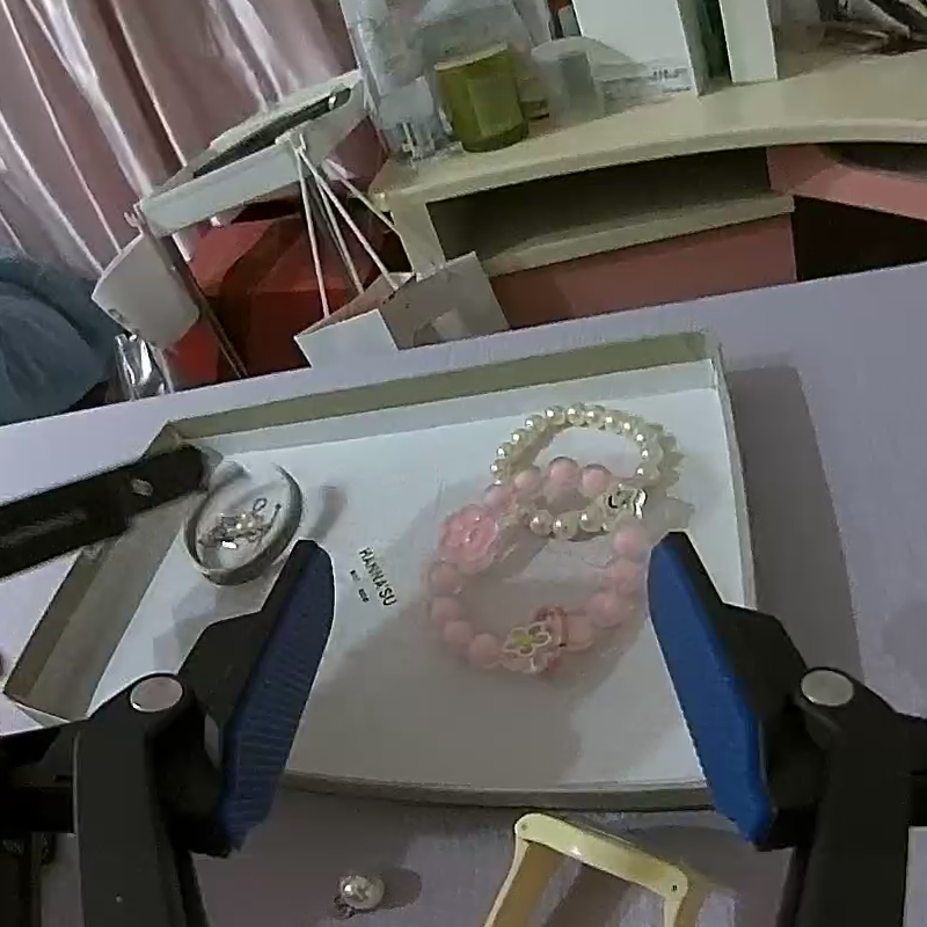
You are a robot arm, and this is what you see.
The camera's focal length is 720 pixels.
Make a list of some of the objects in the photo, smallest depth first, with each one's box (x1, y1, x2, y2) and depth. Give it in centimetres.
1. pearl earring: [334, 874, 385, 919]; 16.3 cm
2. white pearl bracelet: [490, 402, 671, 540]; 26.3 cm
3. silver bangle: [182, 461, 304, 586]; 32.3 cm
4. green glass candle: [436, 45, 528, 152]; 65.4 cm

